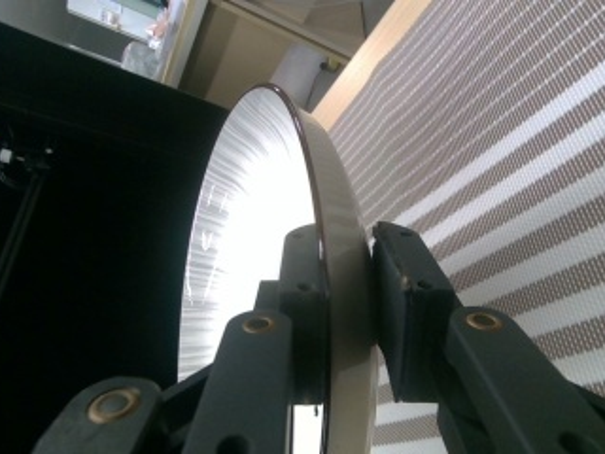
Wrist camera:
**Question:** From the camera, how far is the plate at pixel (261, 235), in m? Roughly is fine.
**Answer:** 0.22

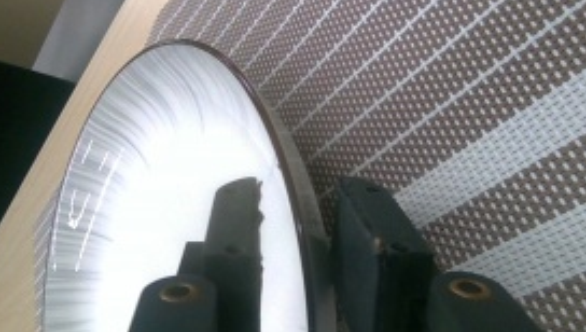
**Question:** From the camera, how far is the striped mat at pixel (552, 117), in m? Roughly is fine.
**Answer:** 0.10

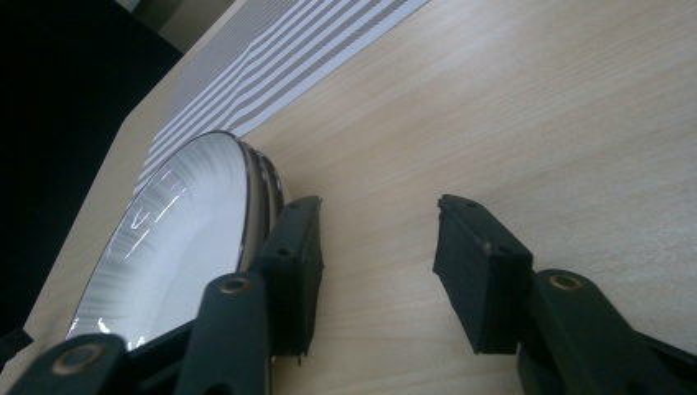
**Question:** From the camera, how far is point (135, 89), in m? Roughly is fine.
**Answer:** 1.45

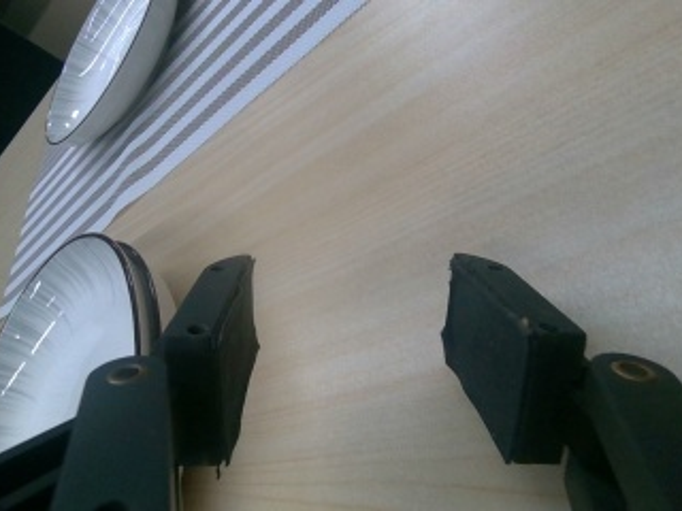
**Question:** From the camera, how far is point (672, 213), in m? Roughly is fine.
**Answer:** 0.11

